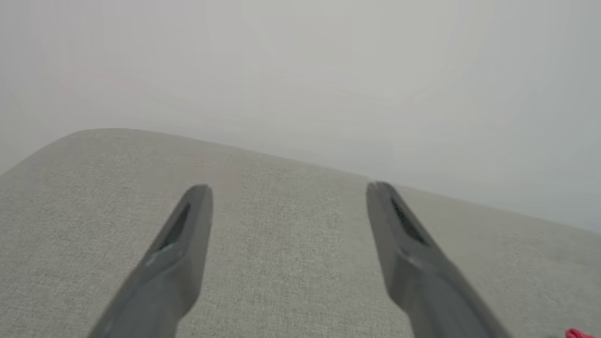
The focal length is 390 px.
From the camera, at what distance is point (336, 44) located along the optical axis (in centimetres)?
53.0

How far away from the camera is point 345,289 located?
0.984ft

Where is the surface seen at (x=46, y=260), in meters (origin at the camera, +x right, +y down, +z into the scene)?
(-0.181, 0.065, 0.273)

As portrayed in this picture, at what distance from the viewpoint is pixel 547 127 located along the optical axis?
60.5 centimetres

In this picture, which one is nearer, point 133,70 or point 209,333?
point 209,333

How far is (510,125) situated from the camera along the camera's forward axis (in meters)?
0.602

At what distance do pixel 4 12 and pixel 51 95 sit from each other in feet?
0.416

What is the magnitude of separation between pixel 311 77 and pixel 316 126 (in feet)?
0.253

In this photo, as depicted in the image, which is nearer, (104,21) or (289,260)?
(289,260)

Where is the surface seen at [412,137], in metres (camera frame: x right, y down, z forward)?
(0.173, -0.050, 0.607)

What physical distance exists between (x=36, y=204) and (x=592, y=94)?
724mm

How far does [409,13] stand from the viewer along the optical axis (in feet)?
1.679

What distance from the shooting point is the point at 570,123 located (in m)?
0.603

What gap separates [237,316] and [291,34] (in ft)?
1.258

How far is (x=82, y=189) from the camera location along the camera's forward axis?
34.9cm

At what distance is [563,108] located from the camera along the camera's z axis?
0.590 meters

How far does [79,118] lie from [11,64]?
11.8 centimetres

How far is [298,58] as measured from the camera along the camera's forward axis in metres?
0.538

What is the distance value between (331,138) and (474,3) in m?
0.273

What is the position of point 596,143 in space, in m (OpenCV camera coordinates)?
(0.473, -0.041, 0.622)

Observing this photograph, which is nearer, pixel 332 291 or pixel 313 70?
pixel 332 291
